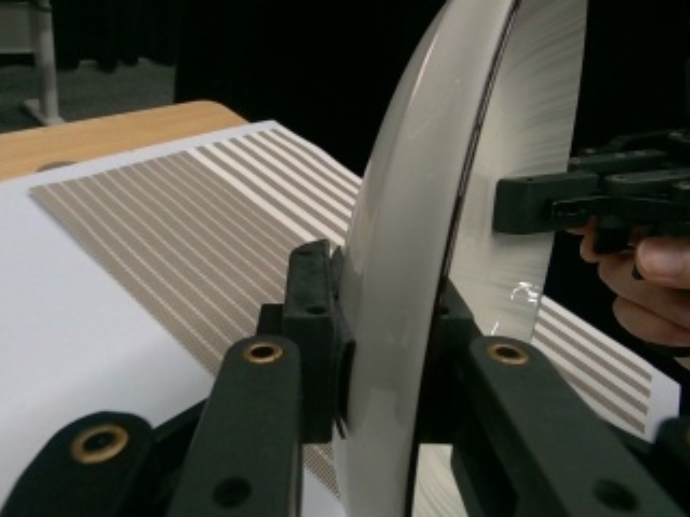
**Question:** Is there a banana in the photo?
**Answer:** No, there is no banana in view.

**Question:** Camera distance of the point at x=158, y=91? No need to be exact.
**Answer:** ~1975 mm

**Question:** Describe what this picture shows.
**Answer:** Black gripper jaws hold a pale glossy dish on edge above a table, while a hand with another black gripper reaches in from the right.

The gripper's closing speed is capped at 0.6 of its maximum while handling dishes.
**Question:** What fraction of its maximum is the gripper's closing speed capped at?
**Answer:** 0.6 of its maximum

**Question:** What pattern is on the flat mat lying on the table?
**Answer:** Stripes

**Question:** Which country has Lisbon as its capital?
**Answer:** Portugal

